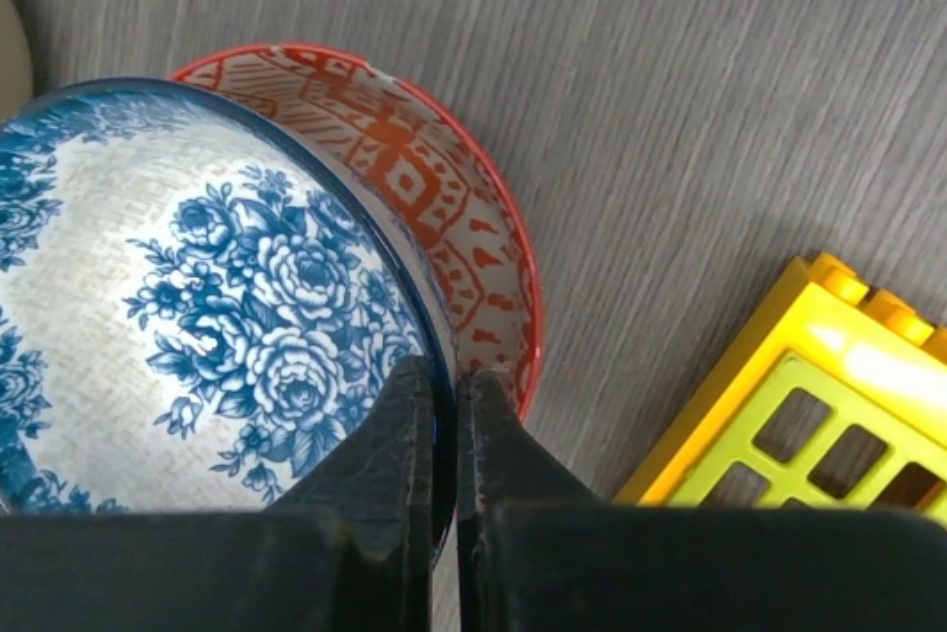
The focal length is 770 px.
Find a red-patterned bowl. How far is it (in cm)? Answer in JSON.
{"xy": [442, 194], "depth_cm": 16.2}
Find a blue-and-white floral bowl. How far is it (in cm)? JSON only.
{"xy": [166, 301], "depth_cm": 18.2}
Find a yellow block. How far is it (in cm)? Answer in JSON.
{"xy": [860, 408], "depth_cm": 16.3}
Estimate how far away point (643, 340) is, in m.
0.21
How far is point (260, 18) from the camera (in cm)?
22.2
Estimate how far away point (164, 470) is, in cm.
18.1
